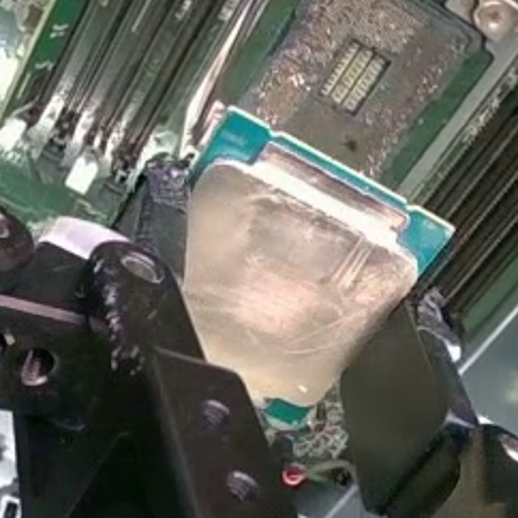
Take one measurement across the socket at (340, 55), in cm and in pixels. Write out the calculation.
Actual size: about 4.8 cm
Edges: (289, 22), (424, 109)
Size in the image = sqrt((424 - 289)^2 + (109 - 22)^2) = 161 px
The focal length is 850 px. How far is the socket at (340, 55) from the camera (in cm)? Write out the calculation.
Depth = focal length * actual size / size in the image = 850 * 4.8 / 161 = 25.3 cm
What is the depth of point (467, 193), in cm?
27.2
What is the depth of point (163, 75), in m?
0.25
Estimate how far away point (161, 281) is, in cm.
11.3
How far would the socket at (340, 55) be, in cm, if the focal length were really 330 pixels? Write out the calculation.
Depth = focal length * actual size / size in the image = 330 * 4.8 / 161 = 9.8 cm
